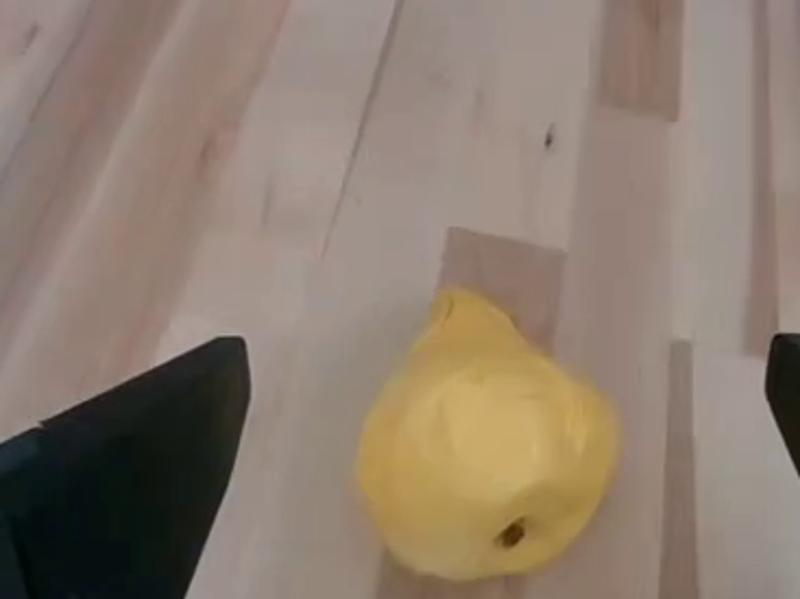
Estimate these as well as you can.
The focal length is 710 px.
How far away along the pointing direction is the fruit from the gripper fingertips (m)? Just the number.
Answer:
0.051
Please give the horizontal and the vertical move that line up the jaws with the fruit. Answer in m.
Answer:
0.002 left; 0.048 down
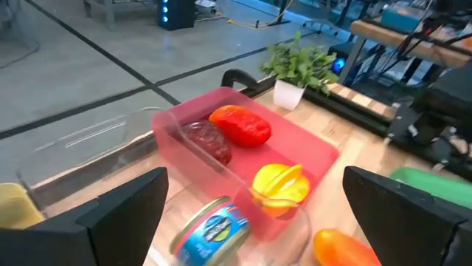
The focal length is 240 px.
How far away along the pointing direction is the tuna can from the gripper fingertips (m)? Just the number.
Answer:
0.077
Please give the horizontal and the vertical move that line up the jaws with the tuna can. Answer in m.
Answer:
0.040 left; 0.116 down
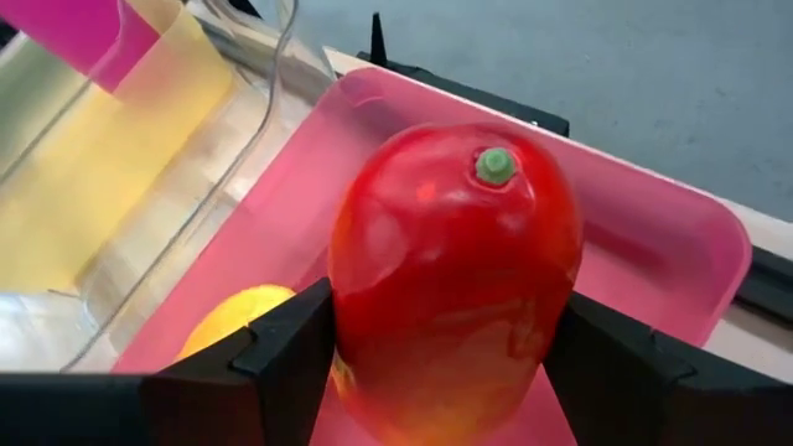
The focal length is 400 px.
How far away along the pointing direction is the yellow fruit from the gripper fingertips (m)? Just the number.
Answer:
0.064
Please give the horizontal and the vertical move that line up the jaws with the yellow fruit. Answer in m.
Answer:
0.076 left; 0.042 down
